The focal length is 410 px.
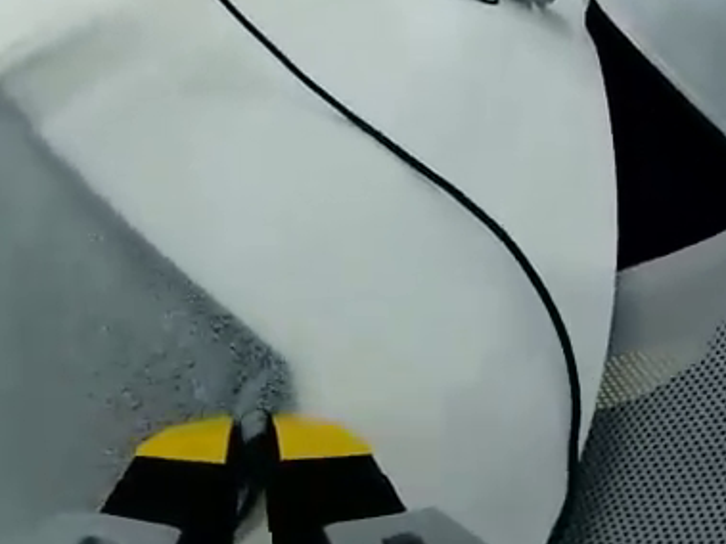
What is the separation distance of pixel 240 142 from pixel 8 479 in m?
0.176

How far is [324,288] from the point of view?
0.155m

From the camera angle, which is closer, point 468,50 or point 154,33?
point 154,33

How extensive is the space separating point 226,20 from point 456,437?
11.30 inches

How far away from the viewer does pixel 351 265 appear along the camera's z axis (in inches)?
6.41

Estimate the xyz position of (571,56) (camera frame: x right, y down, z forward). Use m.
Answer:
(0.237, -0.215, 0.350)

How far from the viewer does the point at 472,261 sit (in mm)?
179

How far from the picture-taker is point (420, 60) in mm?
256

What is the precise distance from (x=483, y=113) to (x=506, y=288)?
12.4 cm

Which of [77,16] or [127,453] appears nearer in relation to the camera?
[127,453]

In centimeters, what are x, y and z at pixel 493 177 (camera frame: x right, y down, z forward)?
(7.3, -4.9, 21.1)

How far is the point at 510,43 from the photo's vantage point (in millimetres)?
317

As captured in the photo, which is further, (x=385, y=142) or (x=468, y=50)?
(x=468, y=50)

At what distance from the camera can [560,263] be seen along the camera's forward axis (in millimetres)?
194

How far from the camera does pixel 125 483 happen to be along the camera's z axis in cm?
6.7

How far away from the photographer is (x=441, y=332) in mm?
159

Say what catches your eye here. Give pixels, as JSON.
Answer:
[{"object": "cable", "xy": [405, 154]}]

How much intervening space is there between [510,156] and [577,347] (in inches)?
4.56
